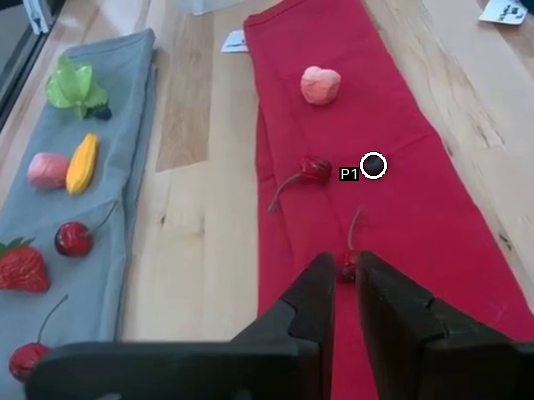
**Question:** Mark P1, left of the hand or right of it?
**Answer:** Right.

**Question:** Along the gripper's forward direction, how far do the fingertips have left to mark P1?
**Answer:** 142 millimetres from the fingertips.

